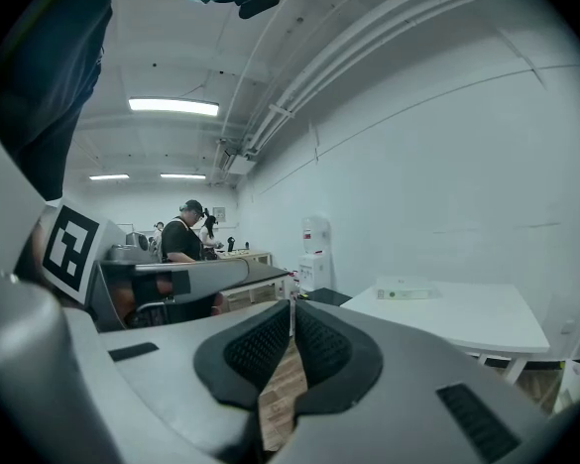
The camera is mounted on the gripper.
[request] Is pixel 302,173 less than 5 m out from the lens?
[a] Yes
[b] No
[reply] [a]
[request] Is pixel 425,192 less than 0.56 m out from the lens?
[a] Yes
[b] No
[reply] [b]
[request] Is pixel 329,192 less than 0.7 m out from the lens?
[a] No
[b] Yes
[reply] [a]
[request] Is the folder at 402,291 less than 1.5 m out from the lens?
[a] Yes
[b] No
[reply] [a]
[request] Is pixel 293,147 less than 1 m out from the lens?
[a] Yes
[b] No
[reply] [b]
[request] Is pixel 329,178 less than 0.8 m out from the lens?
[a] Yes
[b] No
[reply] [b]
